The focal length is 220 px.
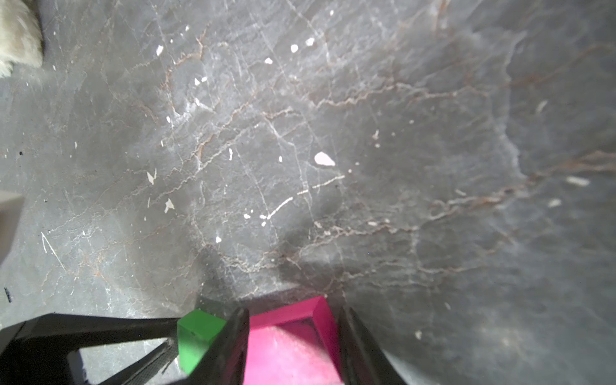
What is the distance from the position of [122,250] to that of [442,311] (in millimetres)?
220

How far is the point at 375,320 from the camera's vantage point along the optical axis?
0.297 feet

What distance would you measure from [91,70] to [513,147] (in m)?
0.258

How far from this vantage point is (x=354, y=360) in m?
0.073

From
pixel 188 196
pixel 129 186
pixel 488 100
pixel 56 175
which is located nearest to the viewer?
pixel 488 100

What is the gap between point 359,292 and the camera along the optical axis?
9.2 cm

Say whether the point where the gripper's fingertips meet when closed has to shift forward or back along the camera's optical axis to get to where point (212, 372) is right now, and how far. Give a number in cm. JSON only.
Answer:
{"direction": "back", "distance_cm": 3.5}

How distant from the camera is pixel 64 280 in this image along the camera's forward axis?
0.790 feet

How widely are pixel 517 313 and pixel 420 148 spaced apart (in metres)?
0.059

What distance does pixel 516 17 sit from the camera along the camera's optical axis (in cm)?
6.2

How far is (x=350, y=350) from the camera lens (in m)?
0.077

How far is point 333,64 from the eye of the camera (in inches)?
3.39

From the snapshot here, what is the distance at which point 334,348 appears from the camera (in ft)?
0.302

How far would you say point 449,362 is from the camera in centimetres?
8.0

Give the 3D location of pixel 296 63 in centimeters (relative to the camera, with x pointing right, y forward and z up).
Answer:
(0.0, 9.3, 5.2)

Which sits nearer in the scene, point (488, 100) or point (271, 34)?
point (488, 100)

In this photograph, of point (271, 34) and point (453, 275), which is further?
point (271, 34)

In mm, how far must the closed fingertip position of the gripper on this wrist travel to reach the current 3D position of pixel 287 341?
12

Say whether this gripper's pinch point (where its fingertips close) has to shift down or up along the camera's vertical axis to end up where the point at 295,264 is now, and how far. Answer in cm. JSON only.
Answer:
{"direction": "up", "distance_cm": 1.8}

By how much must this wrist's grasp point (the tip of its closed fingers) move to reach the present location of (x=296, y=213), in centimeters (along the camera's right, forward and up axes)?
(-0.1, 0.6, 4.2)

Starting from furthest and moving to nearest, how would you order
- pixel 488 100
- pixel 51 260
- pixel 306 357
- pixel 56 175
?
pixel 51 260
pixel 56 175
pixel 306 357
pixel 488 100

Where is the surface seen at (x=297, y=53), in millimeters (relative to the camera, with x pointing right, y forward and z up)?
(0, 92, 56)

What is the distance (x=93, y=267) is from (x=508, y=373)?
0.968 ft

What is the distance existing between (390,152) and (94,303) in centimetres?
29.3

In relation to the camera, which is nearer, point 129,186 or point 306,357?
point 306,357

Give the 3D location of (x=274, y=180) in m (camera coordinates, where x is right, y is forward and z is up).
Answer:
(-0.011, 0.105, 0.006)

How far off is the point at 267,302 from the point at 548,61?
5.30 inches
